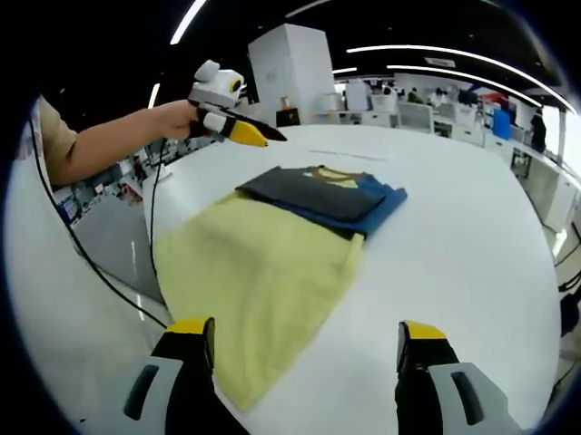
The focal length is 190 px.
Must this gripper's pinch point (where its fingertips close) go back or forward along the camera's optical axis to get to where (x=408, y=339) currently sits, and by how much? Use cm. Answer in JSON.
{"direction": "back", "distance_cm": 5.8}

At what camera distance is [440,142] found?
0.57 m

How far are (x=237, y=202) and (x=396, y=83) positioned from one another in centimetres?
613.4

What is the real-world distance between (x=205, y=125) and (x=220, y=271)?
0.20 m

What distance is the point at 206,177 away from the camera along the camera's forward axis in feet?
2.08

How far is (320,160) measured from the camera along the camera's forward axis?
0.52 metres

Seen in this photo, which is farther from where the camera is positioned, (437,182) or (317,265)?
(437,182)

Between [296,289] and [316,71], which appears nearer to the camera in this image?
[296,289]

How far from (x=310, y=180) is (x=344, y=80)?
5.81m

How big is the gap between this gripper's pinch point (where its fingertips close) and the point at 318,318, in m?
0.05

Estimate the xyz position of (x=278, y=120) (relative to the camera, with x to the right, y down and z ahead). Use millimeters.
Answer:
(-324, -1682, 2555)

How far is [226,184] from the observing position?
51.3 centimetres

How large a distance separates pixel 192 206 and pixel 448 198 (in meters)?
0.58

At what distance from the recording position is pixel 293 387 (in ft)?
0.38

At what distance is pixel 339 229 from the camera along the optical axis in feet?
0.86

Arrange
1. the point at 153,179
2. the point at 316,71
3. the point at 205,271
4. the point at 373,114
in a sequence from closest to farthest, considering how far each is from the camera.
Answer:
the point at 205,271 < the point at 153,179 < the point at 373,114 < the point at 316,71

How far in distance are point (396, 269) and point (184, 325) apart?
20.2 centimetres

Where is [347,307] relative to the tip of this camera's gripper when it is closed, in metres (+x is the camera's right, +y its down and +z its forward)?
(0.034, 0.018, 0.042)

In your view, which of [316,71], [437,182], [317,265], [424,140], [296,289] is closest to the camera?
[296,289]

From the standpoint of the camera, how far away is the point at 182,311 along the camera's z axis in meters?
0.19

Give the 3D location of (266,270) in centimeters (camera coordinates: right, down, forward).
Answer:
(-4.0, 4.8, 22.5)

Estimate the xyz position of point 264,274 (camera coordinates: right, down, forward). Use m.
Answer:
(-0.041, 0.051, 0.221)

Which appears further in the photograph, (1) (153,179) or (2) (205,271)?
(1) (153,179)

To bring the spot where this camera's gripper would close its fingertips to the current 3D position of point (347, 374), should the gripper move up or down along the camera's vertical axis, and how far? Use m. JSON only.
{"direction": "down", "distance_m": 0.060}

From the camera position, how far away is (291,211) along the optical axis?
0.32 metres

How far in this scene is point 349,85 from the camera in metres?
1.92

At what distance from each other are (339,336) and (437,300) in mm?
104
